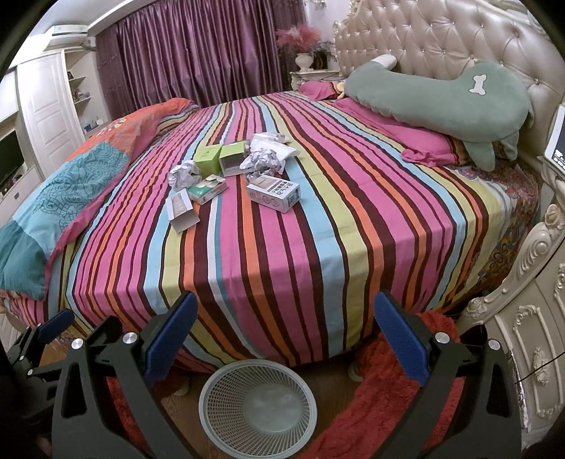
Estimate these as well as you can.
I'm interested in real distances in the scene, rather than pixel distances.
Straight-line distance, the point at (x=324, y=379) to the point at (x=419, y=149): 27 inches.
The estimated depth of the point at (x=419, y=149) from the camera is 17 inches.
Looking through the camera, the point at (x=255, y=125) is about 29 inches away.
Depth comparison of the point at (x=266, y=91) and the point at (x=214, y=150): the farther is the point at (x=266, y=91).
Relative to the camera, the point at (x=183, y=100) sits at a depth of 51 inches.
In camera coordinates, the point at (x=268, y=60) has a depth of 87 inches.
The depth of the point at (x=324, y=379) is 21 inches.
